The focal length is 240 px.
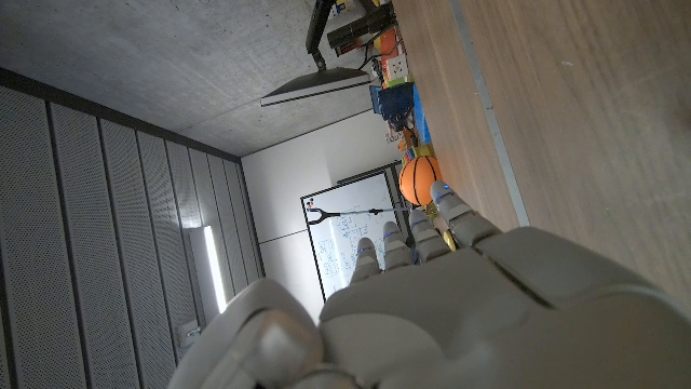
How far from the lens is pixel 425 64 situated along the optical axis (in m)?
0.41

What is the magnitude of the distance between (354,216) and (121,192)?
5.027 feet

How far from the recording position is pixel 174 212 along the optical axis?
1.68 m

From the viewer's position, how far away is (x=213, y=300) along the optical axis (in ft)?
5.56

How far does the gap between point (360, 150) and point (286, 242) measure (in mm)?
1121

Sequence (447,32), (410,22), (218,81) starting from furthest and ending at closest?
1. (218,81)
2. (410,22)
3. (447,32)

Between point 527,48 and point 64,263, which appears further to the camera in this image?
point 64,263

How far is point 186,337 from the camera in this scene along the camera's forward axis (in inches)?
58.77

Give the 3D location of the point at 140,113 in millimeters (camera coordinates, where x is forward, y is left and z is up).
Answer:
(1531, 1316, 543)

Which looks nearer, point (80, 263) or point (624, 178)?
point (624, 178)

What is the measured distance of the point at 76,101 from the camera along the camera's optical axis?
1269mm

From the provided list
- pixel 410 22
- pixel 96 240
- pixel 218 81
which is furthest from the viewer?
pixel 218 81

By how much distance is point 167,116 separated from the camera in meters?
1.62

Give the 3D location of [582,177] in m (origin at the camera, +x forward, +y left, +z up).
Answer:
(0.152, -0.150, 0.017)

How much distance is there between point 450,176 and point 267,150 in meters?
2.39

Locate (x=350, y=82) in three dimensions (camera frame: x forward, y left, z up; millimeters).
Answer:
(771, -12, 366)

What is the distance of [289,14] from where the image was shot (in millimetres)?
1167

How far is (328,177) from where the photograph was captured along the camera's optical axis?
2385 millimetres

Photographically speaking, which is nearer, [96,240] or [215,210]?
[96,240]

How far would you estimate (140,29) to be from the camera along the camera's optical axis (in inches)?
40.94

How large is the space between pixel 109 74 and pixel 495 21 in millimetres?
1718

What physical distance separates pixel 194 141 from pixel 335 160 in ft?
4.02

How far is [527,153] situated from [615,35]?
3.82 inches
